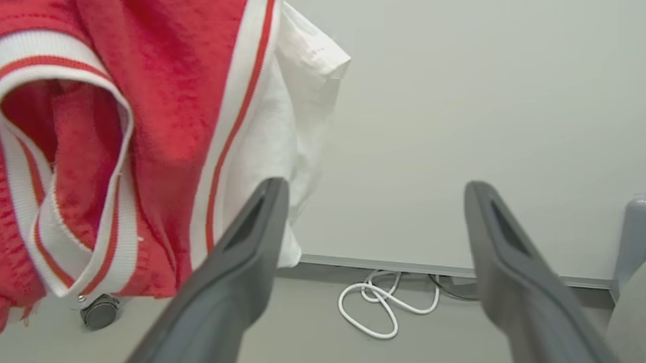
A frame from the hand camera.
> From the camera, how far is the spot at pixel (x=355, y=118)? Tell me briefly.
It's about 29.3 inches away.
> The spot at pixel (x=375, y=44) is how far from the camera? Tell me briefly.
I'd estimate 26.6 inches.
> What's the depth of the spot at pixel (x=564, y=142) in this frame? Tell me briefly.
Depth: 25.3 inches.
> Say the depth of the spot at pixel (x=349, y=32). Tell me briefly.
The camera is 26.8 inches from the spot at pixel (x=349, y=32).
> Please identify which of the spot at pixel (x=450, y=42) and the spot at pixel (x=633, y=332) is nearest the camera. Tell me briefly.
The spot at pixel (x=633, y=332), I think.
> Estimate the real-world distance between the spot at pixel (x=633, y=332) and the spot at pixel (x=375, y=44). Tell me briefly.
Looks like 20.0 inches.
